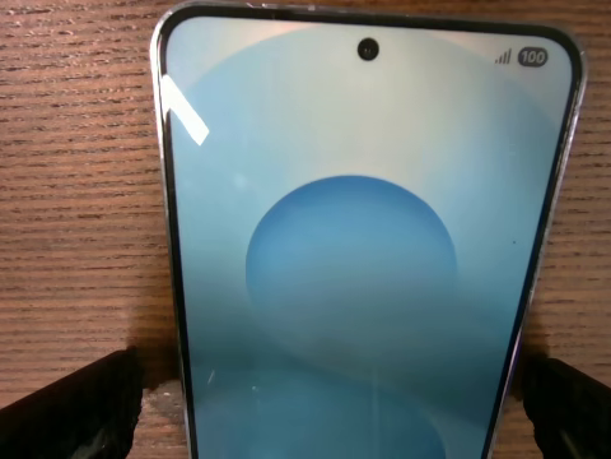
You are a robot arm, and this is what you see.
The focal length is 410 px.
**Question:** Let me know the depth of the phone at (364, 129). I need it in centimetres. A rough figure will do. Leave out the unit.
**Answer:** 7

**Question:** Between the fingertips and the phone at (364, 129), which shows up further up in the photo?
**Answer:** the phone at (364, 129)

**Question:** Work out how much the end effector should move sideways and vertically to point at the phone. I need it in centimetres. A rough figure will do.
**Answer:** 0 right; 6 up

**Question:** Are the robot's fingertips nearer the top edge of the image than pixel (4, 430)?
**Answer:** yes

